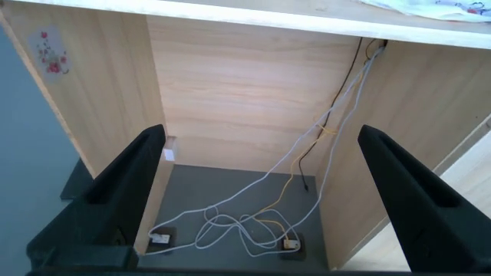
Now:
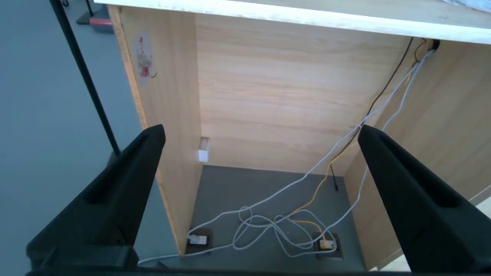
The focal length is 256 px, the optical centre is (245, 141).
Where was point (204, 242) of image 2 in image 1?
[166, 241]
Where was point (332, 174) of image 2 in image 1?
[301, 173]
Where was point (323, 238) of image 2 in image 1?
[286, 238]
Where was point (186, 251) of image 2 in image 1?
[147, 250]
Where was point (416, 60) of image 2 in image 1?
[368, 58]
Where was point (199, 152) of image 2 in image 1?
[165, 151]
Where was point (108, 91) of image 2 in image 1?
hidden
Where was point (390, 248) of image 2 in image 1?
[347, 247]
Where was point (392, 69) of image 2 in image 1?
[347, 67]
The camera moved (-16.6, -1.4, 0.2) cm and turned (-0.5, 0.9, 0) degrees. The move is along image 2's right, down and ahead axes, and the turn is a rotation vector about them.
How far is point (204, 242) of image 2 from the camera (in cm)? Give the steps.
Match in image 1: (166, 241)
Lens distortion: small
Corrected for the turn = (166, 241) rotated by (0.5, -0.9, 0) degrees = (162, 239)
Disparity in x = 162 - 204 = -42 px
Pixels from centre = 162 - 245 = -83 px
Depth = (focal length * move right - pixels from centre * move ahead) / disparity = (256 * (-16.6) - (-83) * 0.2) / (-42) = (-4249.6 - (-16.6)) / (-42) = -4233 / (-42) = 100.8 cm
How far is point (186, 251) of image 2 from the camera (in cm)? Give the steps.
Match in image 1: (147, 250)
Lens distortion: small
Corrected for the turn = (147, 250) rotated by (0.5, -0.9, 0) degrees = (143, 248)
Disparity in x = 143 - 186 = -43 px
Pixels from centre = 143 - 245 = -102 px
Depth = (focal length * move right - pixels from centre * move ahead) / disparity = (256 * (-16.6) - (-102) * 0.2) / (-43) = (-4249.6 - (-20.4)) / (-43) = -4229.2 / (-43) = 98.4 cm
